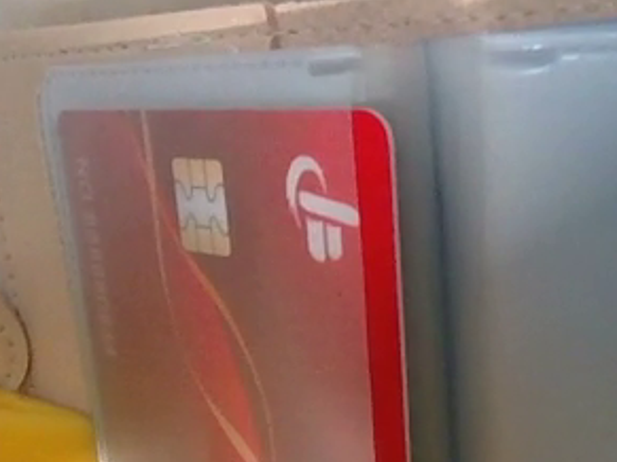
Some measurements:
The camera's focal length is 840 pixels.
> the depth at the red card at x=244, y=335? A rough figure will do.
0.10m
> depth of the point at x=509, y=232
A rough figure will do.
0.08m
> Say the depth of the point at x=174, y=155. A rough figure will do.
0.10m
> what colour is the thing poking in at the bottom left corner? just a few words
bright yellow
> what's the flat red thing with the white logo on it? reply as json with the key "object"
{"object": "chip card"}
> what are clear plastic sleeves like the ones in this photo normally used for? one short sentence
they hold and protect cards while keeping them visible.
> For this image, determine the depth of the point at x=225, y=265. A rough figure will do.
0.10m
